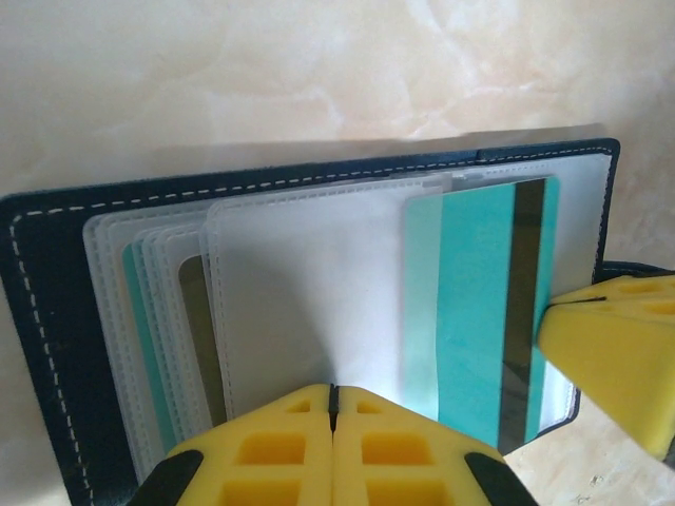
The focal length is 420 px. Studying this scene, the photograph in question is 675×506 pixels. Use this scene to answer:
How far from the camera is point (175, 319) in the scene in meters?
0.079

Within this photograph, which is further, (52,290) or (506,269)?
(506,269)

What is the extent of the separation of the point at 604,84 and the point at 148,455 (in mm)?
160

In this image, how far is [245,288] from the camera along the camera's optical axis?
83mm

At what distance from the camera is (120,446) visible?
83mm

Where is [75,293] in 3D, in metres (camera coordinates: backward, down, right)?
(-0.073, 0.007, -0.046)

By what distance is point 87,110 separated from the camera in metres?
0.070

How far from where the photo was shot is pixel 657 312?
0.355ft

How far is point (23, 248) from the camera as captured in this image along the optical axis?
69mm

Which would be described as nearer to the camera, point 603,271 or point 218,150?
point 218,150

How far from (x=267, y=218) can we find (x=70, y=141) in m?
0.036

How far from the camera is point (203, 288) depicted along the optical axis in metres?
0.080

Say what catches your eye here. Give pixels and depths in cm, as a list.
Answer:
- card holder (42,316): 7.2 cm

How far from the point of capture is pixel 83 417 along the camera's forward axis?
7.9 cm

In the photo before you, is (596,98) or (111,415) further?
(596,98)

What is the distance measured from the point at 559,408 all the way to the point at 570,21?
0.415ft

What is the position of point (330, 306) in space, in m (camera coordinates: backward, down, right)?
(-0.093, 0.011, 0.000)

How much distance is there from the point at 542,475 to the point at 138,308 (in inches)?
6.78
